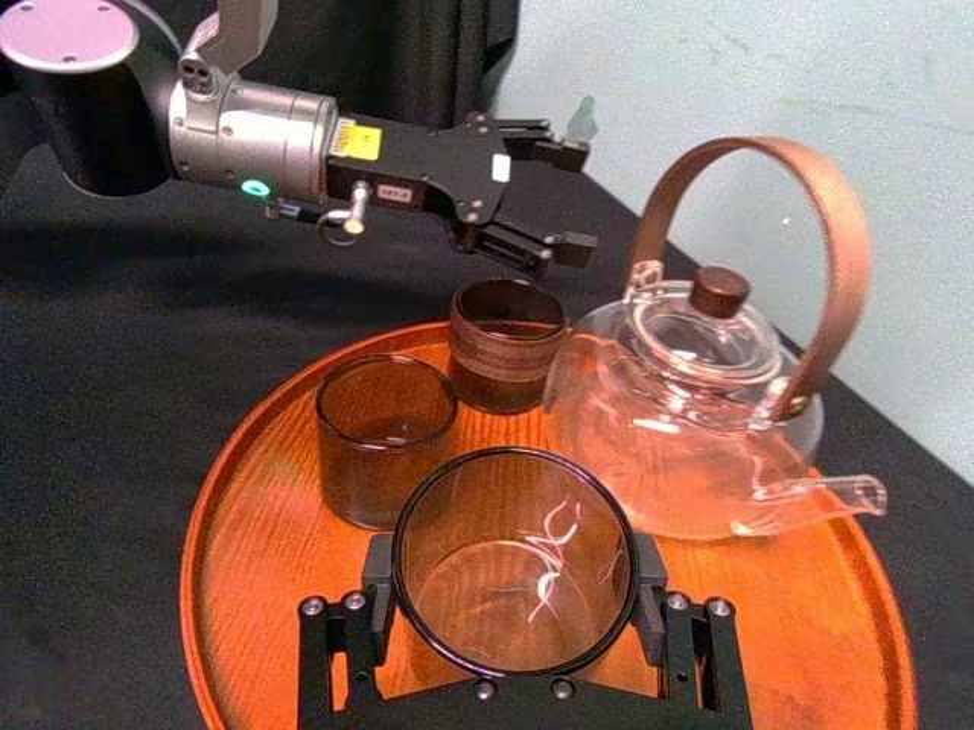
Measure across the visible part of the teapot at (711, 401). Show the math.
Real size ≈ 18.6 cm
Endpoints: (693, 149), (721, 538)
Apparent size = √((721 − 693)² + (538 − 149)²) = 390 px
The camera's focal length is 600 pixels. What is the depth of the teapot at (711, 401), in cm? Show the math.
Distance = focal length × real size ÷ apparent size = 600 × 18.6 ÷ 390 = 28.6 cm
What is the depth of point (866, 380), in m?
0.448
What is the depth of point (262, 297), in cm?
44.7
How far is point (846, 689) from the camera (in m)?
0.256
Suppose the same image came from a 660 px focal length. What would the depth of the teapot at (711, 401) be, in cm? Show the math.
Distance = focal length × real size ÷ apparent size = 660 × 18.6 ÷ 390 = 31.5 cm
